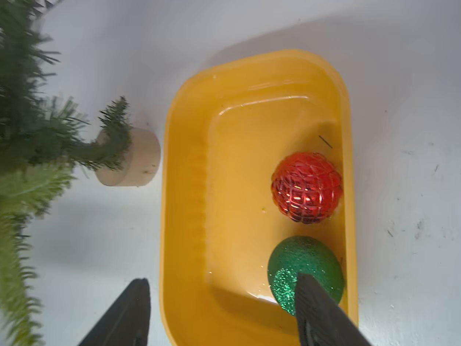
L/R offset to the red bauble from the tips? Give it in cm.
7.8 cm right

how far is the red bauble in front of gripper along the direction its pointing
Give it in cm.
9.6 cm

